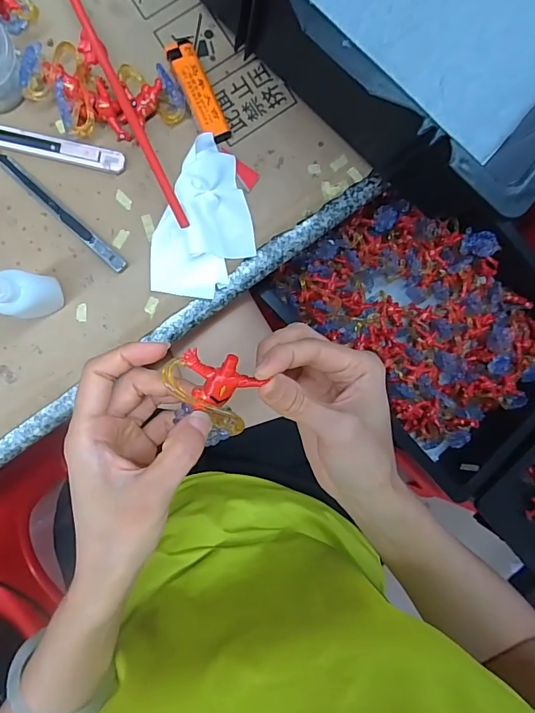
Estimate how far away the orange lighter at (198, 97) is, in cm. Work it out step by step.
Edges: (175, 41), (222, 142)
Actual size ≈ 9.0 cm
Size in the image = √((222 - 175)² + (142 - 41)²) = 111 px
Focal length ≈ 420 px
Distance from the camera = focal length × actual size / size in the image = 420 × 9.0 / 111 = 34.1 cm
